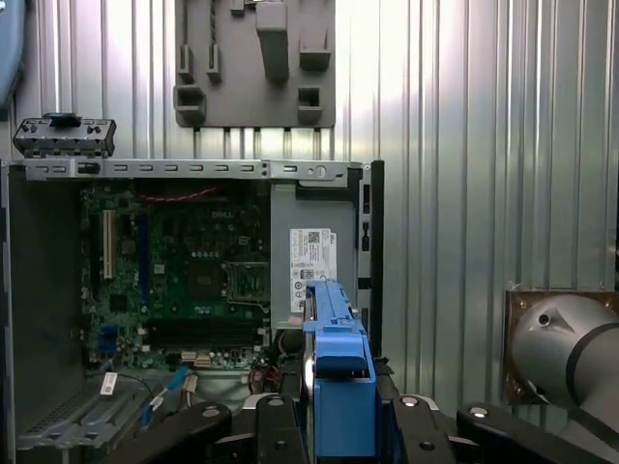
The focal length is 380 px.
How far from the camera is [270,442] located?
0.296 feet

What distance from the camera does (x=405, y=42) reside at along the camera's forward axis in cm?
50.7

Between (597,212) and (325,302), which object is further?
(597,212)

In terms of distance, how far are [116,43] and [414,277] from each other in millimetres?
501

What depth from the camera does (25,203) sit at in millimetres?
374

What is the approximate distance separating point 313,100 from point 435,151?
0.177 meters

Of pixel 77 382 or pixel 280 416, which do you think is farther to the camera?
pixel 77 382

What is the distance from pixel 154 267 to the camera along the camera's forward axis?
486mm

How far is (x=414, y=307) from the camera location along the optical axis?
519 millimetres

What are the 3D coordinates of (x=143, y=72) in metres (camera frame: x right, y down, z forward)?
(-0.217, -0.215, 0.496)

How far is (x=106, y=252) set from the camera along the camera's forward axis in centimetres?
47.0

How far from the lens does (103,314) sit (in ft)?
1.594

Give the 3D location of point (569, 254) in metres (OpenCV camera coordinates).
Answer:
(0.361, 0.025, 0.526)

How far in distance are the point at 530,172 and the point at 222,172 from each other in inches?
16.66

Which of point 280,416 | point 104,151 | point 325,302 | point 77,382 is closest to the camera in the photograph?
point 280,416

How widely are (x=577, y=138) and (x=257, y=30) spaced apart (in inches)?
17.83

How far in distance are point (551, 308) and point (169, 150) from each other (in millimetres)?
540

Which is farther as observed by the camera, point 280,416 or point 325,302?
point 325,302

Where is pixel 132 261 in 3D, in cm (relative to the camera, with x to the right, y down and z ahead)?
(-22.4, 3.2, 48.4)

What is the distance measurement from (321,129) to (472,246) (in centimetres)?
25.8

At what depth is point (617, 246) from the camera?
53.0 centimetres

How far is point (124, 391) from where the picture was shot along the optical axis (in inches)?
18.21

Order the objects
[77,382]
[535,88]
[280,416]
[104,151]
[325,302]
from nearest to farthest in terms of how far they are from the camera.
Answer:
1. [280,416]
2. [325,302]
3. [104,151]
4. [77,382]
5. [535,88]
